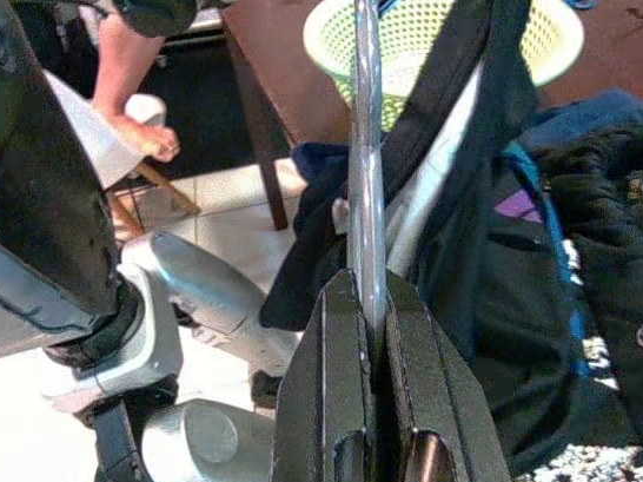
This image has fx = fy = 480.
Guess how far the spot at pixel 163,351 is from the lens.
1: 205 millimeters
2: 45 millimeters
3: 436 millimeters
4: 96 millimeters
3
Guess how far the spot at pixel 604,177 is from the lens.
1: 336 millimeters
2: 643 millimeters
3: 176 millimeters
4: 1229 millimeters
1
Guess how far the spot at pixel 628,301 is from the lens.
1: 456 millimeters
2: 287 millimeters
2
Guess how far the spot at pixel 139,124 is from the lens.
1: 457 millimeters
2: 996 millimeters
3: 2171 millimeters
2
